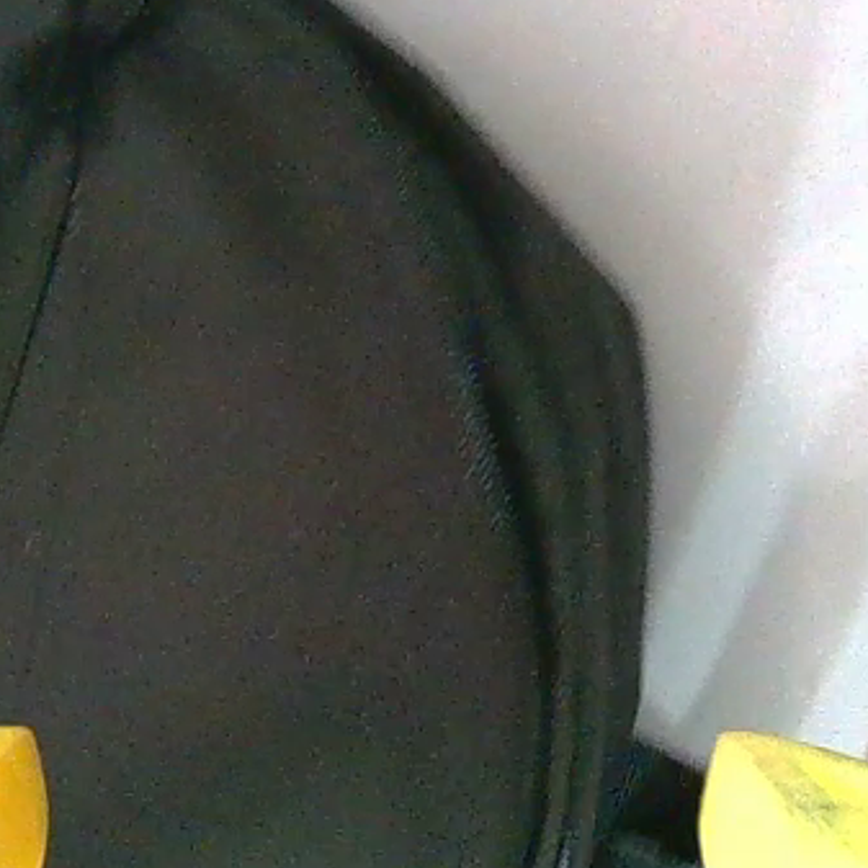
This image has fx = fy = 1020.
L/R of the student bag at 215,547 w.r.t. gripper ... left
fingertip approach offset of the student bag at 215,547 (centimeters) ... 12.1
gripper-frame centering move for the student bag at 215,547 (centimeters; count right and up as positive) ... (-3.5, -5.6)
